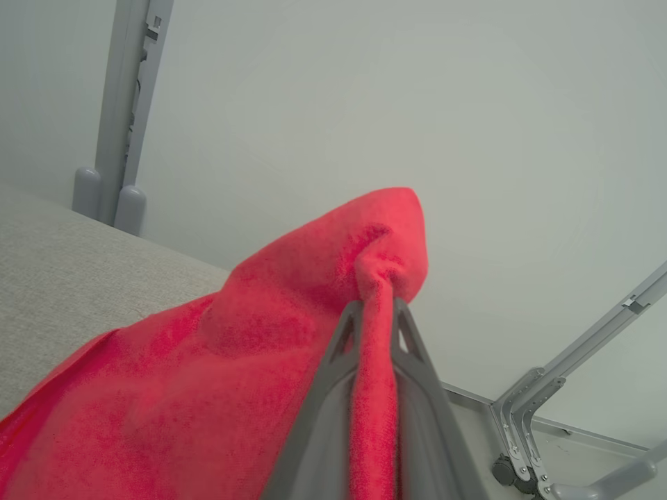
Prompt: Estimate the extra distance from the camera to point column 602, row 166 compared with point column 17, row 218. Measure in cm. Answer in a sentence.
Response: Seen from the camera, point column 602, row 166 lies further off than point column 17, row 218 by about 27 centimetres.

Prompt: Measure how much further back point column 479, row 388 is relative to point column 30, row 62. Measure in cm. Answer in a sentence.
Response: Along the optical axis, point column 479, row 388 is offset behind point column 30, row 62 by 30 centimetres.

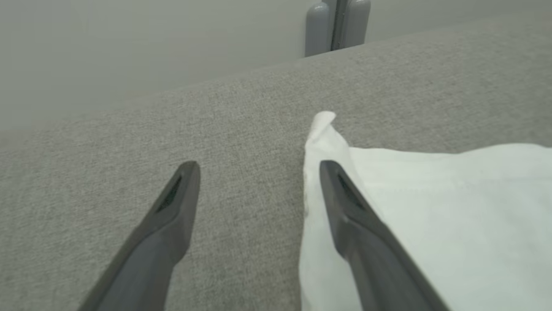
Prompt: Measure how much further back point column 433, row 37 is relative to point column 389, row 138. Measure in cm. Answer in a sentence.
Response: Along the optical axis, point column 433, row 37 is offset behind point column 389, row 138 by 7 centimetres.

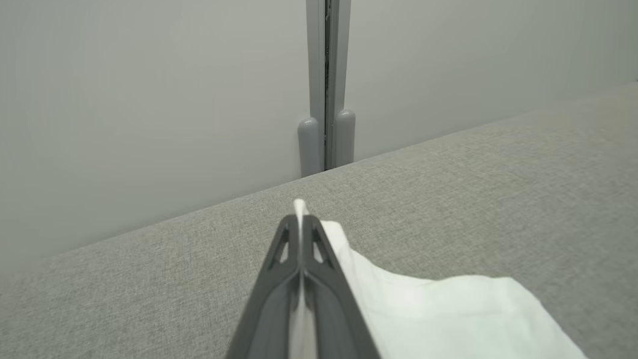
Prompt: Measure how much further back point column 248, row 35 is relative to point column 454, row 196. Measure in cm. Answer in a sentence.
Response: Along the optical axis, point column 248, row 35 is offset behind point column 454, row 196 by 21 centimetres.

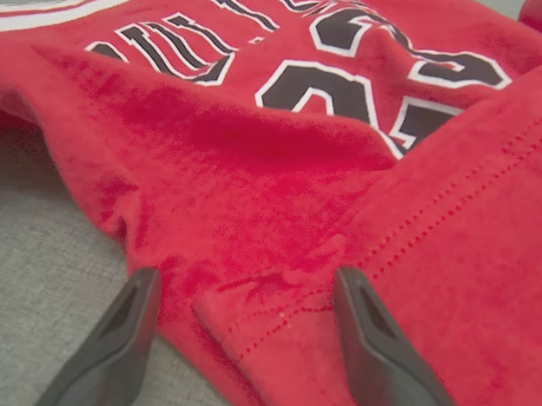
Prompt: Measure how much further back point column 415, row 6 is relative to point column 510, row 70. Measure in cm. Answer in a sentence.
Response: Along the optical axis, point column 415, row 6 is offset behind point column 510, row 70 by 5 centimetres.

